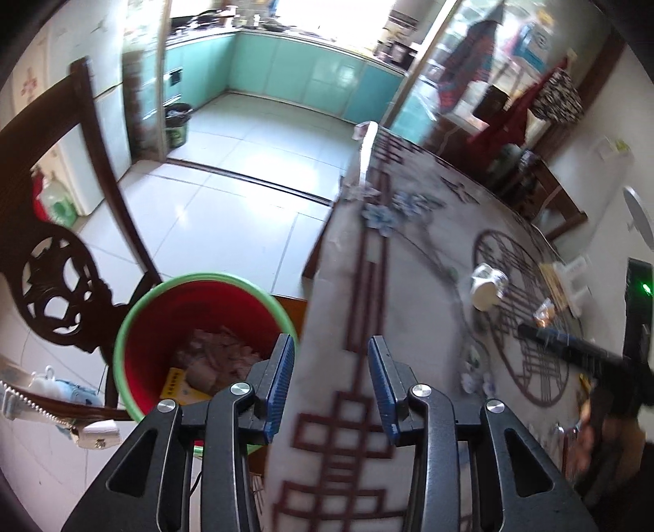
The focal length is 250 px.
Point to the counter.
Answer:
(417, 262)

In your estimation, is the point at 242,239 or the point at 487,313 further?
the point at 242,239

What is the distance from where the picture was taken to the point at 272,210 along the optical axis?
1.319 m

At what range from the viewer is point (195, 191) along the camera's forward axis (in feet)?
4.021

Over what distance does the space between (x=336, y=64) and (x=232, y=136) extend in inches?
47.46

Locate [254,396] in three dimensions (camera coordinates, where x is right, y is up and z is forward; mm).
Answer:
(-25, -40, 75)

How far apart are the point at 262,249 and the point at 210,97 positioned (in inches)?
73.98

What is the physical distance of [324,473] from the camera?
179 millimetres

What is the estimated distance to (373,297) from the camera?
0.971 ft

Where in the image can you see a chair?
[74,262]

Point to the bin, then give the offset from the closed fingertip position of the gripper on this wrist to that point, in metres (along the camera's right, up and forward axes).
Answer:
(204, 340), offset (-0.221, -0.080, 0.276)

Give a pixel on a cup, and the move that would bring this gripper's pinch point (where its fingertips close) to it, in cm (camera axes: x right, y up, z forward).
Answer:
(487,287), offset (23.8, 1.9, 19.3)

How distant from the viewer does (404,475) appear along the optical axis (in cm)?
19.4

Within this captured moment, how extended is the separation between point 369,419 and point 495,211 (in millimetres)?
658

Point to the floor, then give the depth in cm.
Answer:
(229,213), 122.1 cm

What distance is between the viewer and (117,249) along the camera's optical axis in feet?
2.979

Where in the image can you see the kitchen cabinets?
(311,78)

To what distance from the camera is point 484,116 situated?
0.774m

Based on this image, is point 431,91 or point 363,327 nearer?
point 363,327

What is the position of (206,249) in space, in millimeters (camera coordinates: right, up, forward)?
(-565, 124, 1077)

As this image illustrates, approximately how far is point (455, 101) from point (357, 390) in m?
1.103

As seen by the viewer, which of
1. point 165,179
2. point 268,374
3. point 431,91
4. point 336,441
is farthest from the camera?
point 165,179

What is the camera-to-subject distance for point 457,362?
28.6 cm
